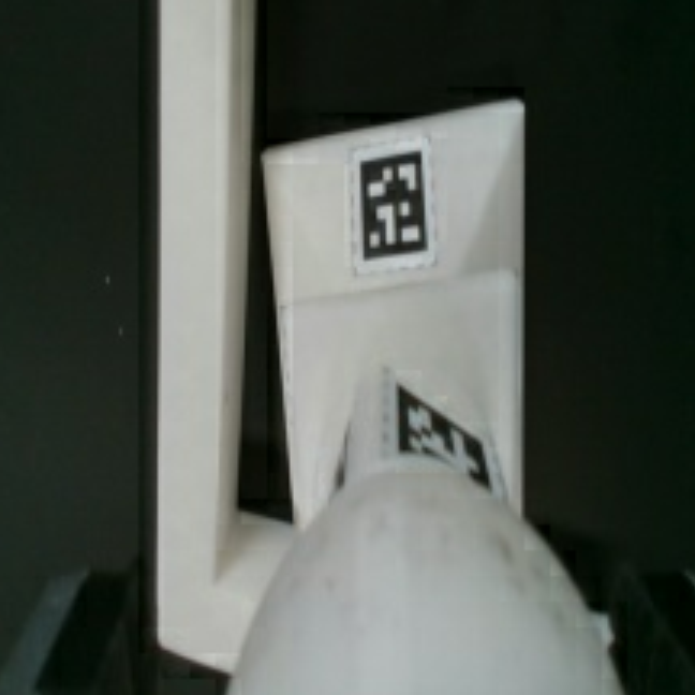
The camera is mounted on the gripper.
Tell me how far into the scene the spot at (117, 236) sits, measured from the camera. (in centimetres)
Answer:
18.8cm
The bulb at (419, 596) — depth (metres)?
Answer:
0.063m
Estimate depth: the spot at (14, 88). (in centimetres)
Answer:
18.0cm
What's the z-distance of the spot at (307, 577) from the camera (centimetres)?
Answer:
6.4cm
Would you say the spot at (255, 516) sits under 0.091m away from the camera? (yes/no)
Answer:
no
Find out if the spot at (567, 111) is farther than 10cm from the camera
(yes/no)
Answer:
yes
